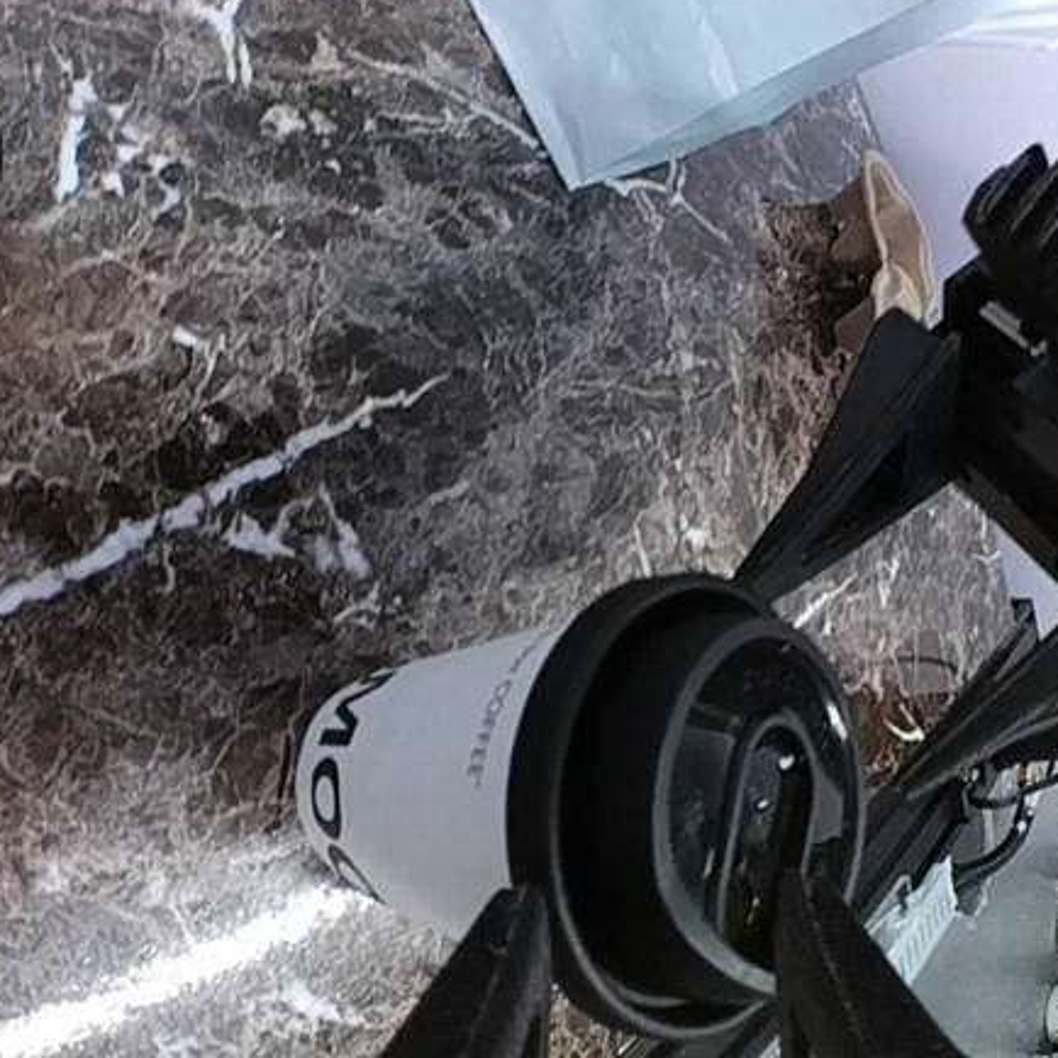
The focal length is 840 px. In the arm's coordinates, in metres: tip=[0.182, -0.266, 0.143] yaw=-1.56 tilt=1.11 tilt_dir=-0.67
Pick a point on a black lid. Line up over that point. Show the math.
Black lid: pixel (683, 752)
Where the gripper would land: (224, 827)
Offset right in the image ≈ 0.023 m
Offset up in the image ≈ 0.022 m
Image right, in the arm's axes = (cos(yaw), sin(yaw)) = (cos(-1.56), sin(-1.56)) = (0.011, -1.000)
Image up, in the arm's axes = (-sin(yaw), cos(yaw)) = (1.000, 0.011)
Move = offset right * image right + offset up * image up = 0.023 * (0.011, -1.000) + 0.022 * (1.000, 0.011) = (0.022, -0.023) m
New position = tip + move = (0.182, -0.266) + (0.022, -0.023) = (0.204, -0.289) m
Length of the move = sqrt(0.022^2 + (-0.023)^2) = 0.032 m
Lined up to begin with (within 0.02 m)? 0.032 >= 0.02, so no
